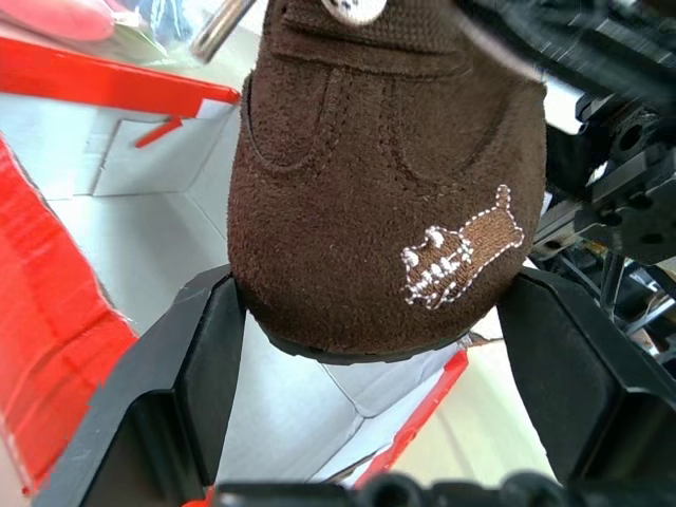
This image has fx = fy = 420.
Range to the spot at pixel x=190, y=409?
0.064 m

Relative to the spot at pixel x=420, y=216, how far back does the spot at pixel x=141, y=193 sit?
0.184 m

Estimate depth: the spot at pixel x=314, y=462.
0.206 m

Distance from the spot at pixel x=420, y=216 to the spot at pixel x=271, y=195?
0.029 m

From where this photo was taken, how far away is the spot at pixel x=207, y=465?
0.070 m

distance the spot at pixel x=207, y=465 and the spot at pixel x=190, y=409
0.013 m

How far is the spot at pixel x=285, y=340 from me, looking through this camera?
0.091 m

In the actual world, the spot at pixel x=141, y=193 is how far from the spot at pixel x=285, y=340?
0.213 m

